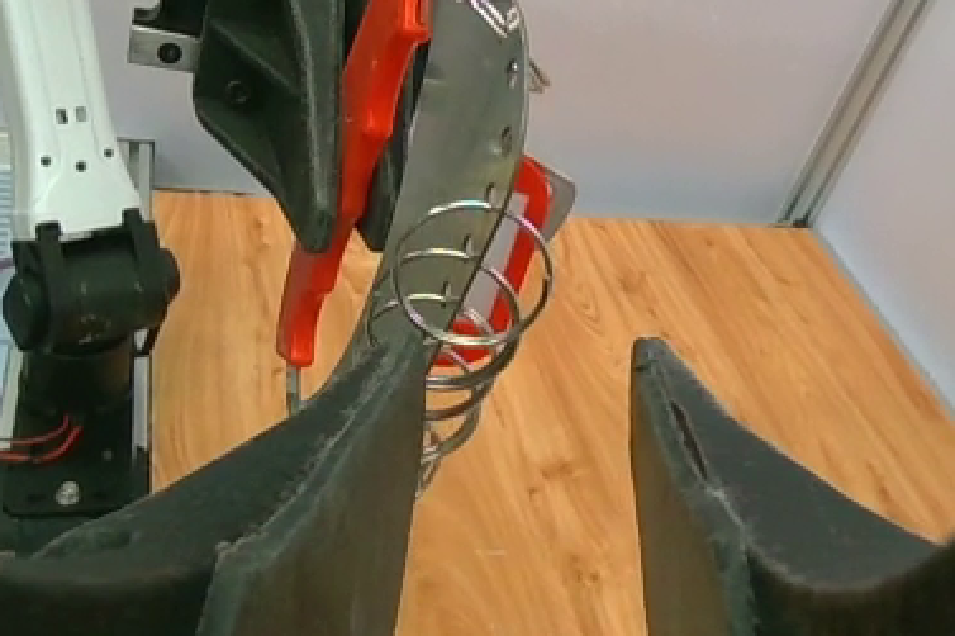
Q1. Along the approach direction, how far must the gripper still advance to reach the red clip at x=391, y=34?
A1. Approximately 2.7 inches

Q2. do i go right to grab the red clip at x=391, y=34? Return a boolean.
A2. False

